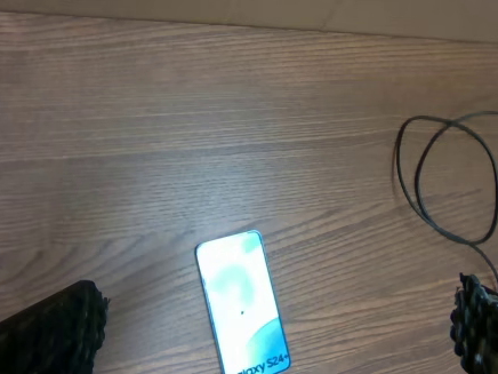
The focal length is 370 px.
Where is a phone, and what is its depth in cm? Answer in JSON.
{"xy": [232, 259], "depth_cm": 41.4}
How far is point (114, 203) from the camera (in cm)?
39.2
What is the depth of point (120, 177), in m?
0.40
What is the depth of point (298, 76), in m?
0.51
